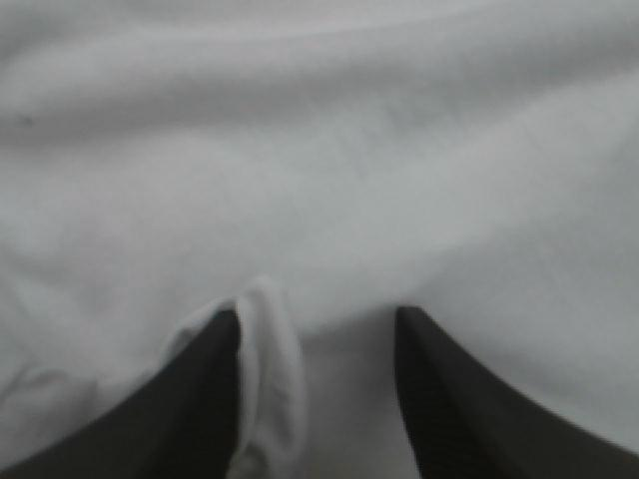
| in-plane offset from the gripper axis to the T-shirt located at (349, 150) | right 8 mm; up 41 mm |
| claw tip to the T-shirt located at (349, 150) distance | 52 mm |
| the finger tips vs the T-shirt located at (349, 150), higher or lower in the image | lower |
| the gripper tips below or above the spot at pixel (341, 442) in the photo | above |
